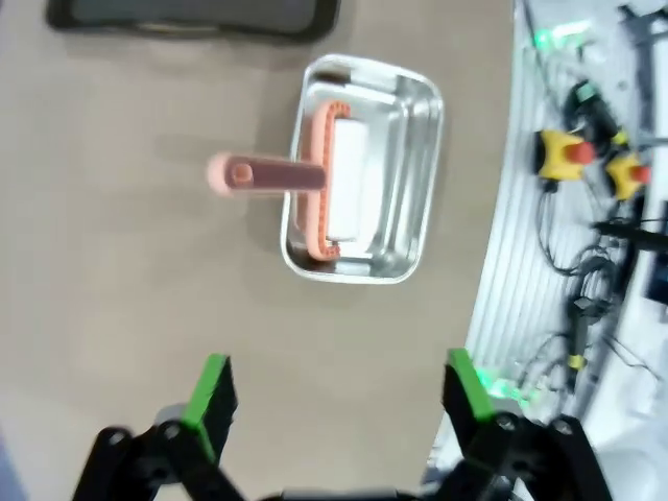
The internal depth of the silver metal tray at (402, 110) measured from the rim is 6 centimetres.
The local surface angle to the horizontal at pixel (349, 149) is 3°.
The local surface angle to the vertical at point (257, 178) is 44°.
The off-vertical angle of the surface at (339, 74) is 6°.
